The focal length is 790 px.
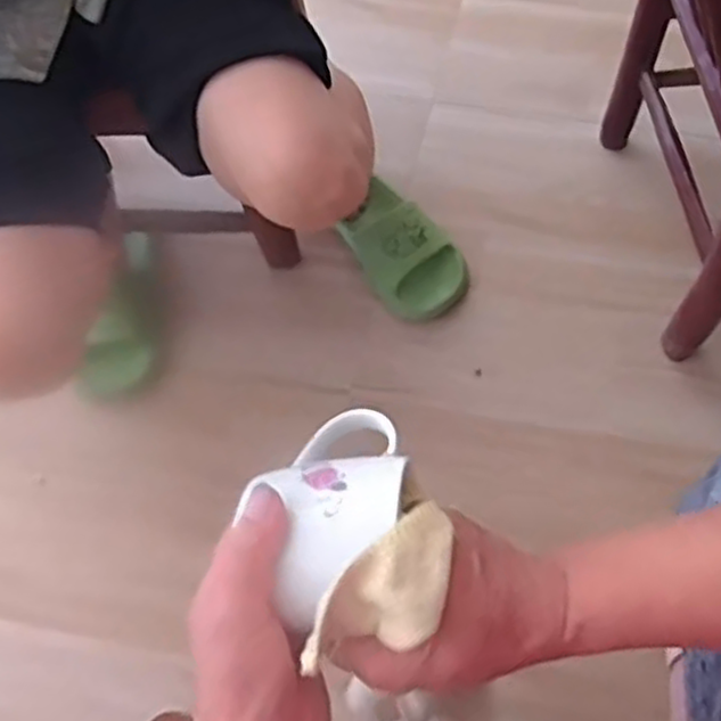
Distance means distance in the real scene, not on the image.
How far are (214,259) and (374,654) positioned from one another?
2.243ft

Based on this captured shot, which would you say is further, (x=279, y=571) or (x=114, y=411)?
(x=114, y=411)

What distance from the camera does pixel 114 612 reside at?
2.870 feet

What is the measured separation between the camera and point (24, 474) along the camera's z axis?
96.3 cm

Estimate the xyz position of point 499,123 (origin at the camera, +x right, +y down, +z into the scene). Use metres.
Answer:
(0.197, -0.339, 1.070)

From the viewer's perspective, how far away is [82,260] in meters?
0.685

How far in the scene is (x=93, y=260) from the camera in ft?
2.288

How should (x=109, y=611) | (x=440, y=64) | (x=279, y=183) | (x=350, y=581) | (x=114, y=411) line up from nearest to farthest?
(x=350, y=581) < (x=279, y=183) < (x=109, y=611) < (x=114, y=411) < (x=440, y=64)

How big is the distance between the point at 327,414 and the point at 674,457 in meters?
0.382

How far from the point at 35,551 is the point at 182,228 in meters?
0.368

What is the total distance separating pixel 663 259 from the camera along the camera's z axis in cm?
91.9

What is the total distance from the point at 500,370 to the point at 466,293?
0.106m

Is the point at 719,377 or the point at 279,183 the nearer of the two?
the point at 279,183

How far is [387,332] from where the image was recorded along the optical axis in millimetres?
955

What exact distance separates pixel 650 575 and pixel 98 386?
727 millimetres

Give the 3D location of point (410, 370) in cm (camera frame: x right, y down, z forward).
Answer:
(6.2, 0.5, 93.2)

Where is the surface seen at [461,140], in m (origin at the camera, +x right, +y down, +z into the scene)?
(0.141, -0.308, 1.060)

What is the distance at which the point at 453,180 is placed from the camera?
104.0cm

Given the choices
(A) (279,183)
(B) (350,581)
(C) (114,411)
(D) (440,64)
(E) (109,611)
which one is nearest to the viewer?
(B) (350,581)

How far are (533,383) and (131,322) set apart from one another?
473 mm

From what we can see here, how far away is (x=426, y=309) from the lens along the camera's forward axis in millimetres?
947

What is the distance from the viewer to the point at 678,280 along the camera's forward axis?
2.970ft

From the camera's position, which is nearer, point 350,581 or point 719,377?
point 350,581
